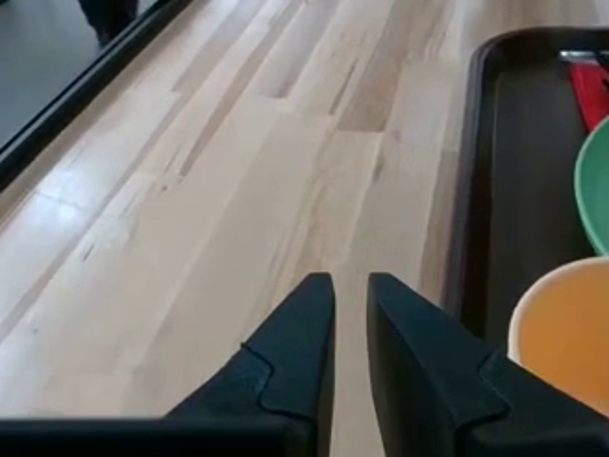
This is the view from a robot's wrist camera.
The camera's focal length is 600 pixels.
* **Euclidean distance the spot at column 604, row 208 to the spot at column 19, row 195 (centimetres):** 40.3
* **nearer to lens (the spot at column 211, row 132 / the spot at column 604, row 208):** spot at column 604, row 208
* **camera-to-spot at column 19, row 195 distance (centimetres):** 45.2
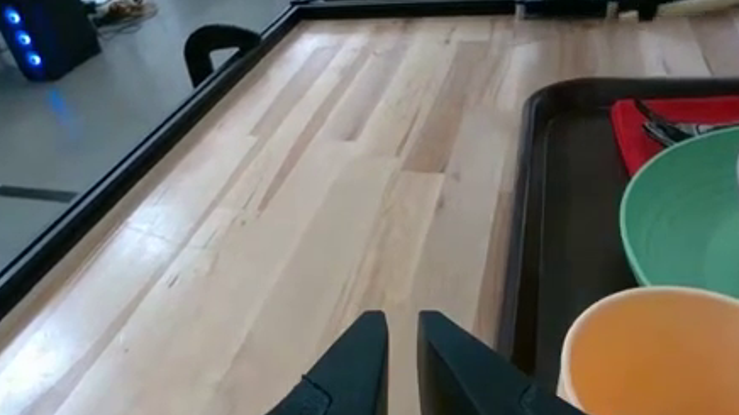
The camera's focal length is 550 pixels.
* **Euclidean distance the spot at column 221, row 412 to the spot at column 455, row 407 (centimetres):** 24.8
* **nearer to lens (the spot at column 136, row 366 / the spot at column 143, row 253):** spot at column 136, row 366
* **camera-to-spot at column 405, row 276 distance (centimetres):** 36.7
